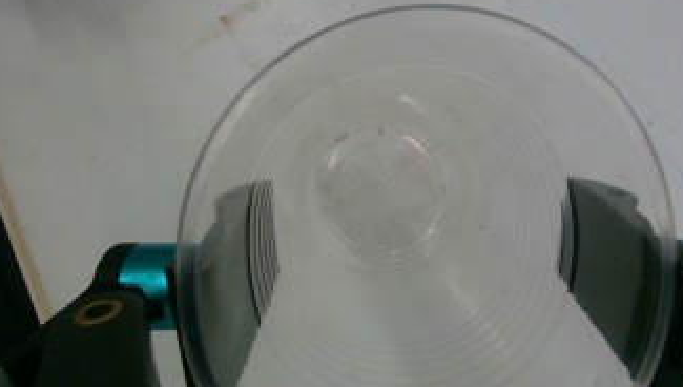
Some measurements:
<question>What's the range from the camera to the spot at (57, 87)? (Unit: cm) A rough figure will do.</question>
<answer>About 26 cm from the camera.</answer>
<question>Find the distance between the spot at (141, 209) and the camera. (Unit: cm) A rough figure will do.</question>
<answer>Approximately 23 cm.</answer>
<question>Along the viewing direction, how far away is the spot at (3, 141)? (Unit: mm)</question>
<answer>Roughly 250 mm from the viewpoint.</answer>
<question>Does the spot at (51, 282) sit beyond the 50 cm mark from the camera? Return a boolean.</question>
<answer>false</answer>
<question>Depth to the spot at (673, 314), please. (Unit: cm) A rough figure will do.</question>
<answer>I'd estimate 7 cm.</answer>
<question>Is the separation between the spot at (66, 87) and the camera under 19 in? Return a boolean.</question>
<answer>true</answer>
